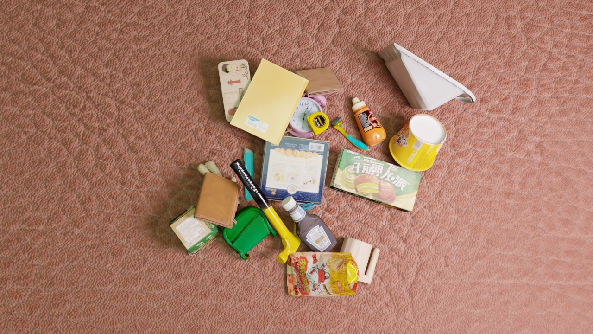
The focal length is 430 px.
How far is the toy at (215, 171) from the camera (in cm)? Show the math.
Edge pixels: (197, 165), (239, 201)
Real size parallel to the image plane ≈ 15.3 cm
Apparent size = √((239 - 197)² + (201 - 165)²) = 55 px
Distance from the camera = focal length × real size / apparent size = 430 × 15.3 / 55 = 119.6 cm
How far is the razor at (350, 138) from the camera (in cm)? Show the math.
Edge pixels: (336, 118), (367, 150)
Real size parallel to the image plane ≈ 13.0 cm
Apparent size = √((367 - 336)² + (150 - 118)²) = 45 px
Distance from the camera = focal length × real size / apparent size = 430 × 13.0 / 45 = 124.2 cm
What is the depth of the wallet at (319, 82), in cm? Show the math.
Edge pixels: (295, 71), (343, 88)
Real size parallel to the image plane ≈ 14.5 cm
Apparent size = √((343 - 295)² + (88 - 71)²) = 51 px
Distance from the camera = focal length × real size / apparent size = 430 × 14.5 / 51 = 122.3 cm
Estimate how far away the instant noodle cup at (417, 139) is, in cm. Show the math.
Edge pixels: (440, 121), (398, 164)
Real size parallel to the image plane ≈ 16.6 cm
Apparent size = √((440 - 398)² + (164 - 121)²) = 60 px
Distance from the camera = focal length × real size / apparent size = 430 × 16.6 / 60 = 119.0 cm
